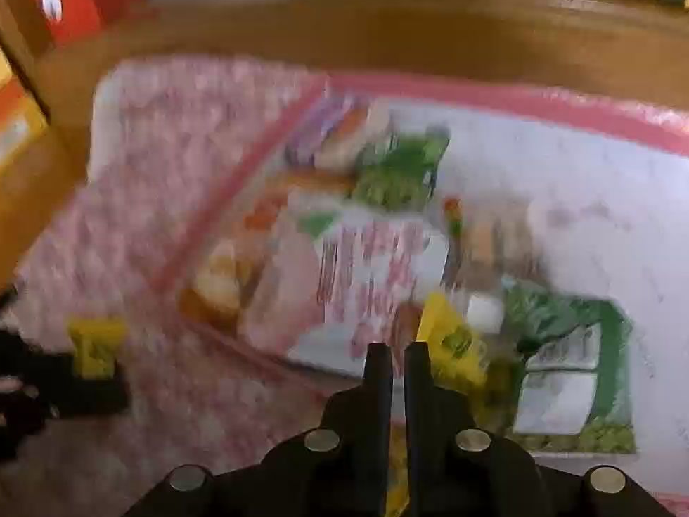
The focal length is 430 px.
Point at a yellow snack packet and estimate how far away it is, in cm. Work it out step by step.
Pixel: (456, 350)
Edges: (421, 316), (482, 388)
Size in the image = √((482 − 421)² + (388 − 316)²) = 94 px
Real size ≈ 3.3 cm
Distance from the camera = focal length × real size ÷ size in the image = 430 × 3.3 ÷ 94 = 15.1 cm
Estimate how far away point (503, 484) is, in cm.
6.0
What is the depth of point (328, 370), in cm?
14.5
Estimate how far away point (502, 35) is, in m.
0.23
